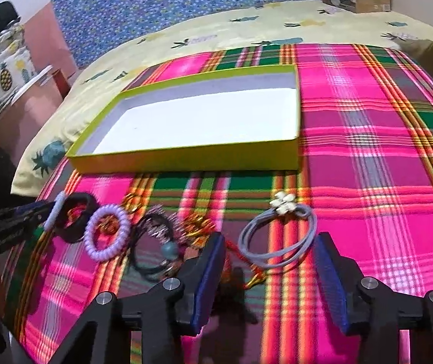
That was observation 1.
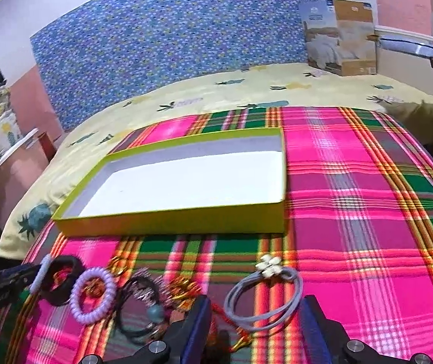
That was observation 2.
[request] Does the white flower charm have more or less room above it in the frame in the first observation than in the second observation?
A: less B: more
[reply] A
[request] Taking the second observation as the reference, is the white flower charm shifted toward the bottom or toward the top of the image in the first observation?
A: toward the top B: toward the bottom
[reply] A
